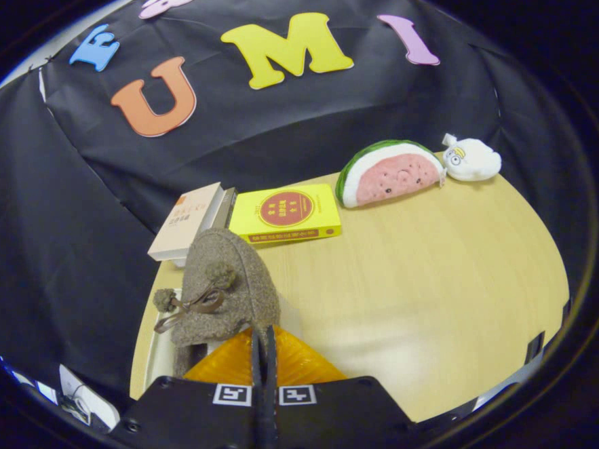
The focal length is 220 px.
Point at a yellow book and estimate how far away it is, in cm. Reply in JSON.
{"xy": [280, 214], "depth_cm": 53.2}
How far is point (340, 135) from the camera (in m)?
0.668
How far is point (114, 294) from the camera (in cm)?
77.5
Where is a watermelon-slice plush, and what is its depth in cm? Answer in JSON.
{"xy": [394, 168], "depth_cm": 44.1}
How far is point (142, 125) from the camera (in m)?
0.632
